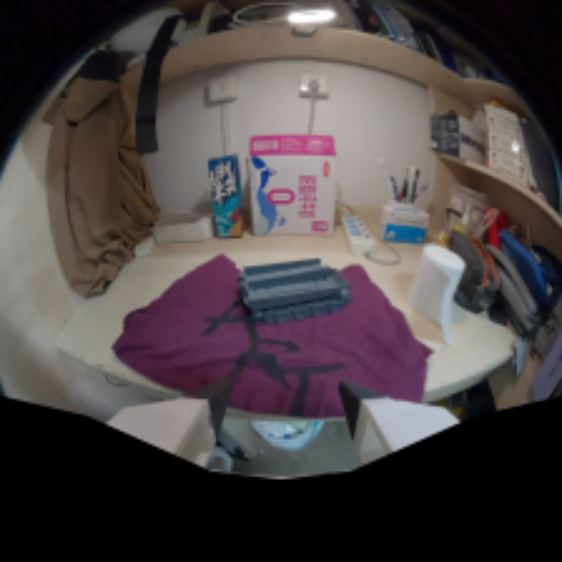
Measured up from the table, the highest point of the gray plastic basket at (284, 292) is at 51 mm.
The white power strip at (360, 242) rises 36 mm from the table.
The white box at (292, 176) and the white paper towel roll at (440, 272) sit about 406 mm from each other.
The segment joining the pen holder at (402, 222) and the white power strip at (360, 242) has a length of 175 mm.
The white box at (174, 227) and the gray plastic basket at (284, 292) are 462 mm apart.
